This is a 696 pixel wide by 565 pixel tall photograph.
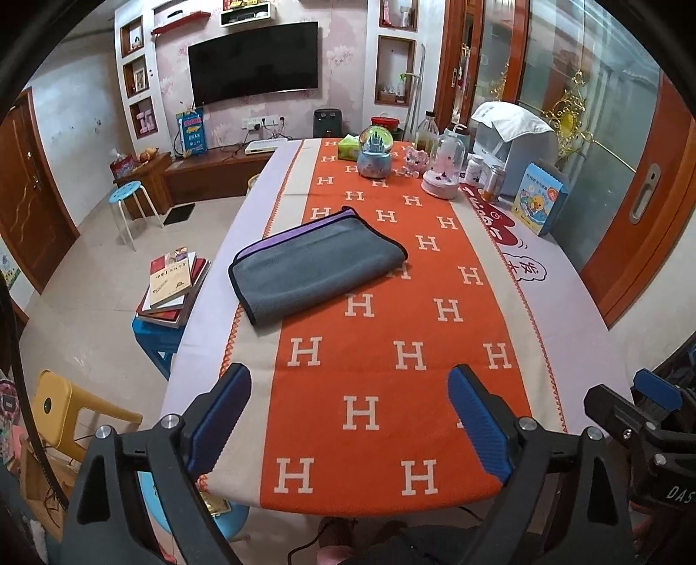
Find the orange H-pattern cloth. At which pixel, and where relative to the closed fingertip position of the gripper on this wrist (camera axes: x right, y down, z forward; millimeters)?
(392, 348), offset (67, 44, 250)

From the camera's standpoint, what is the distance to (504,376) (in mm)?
347

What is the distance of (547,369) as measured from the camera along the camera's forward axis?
34.8 cm

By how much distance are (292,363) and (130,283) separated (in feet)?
5.973

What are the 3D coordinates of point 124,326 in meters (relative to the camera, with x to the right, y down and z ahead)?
(-1.372, 0.199, 1.222)

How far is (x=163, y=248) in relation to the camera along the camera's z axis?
1.662m

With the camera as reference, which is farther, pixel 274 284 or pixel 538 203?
pixel 538 203

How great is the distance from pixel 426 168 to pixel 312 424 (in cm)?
75.4

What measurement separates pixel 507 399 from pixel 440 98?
180.2 centimetres

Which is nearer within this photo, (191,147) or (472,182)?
(472,182)

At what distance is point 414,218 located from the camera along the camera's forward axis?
0.600 meters

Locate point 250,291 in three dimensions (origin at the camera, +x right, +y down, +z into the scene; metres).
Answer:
(-0.156, -0.004, 0.417)

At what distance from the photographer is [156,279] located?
0.693 m

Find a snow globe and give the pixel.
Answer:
(375,152)

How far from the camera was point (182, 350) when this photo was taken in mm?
363

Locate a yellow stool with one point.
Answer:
(65, 409)

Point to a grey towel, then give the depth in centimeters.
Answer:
[316,265], 47.0 centimeters

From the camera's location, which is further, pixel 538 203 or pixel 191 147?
pixel 191 147

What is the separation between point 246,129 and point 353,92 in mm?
988

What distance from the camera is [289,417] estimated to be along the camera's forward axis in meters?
0.311

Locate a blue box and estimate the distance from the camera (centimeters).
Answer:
(537, 198), 55.9 centimeters

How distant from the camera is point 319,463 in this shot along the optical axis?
0.274 metres

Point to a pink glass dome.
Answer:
(444, 172)
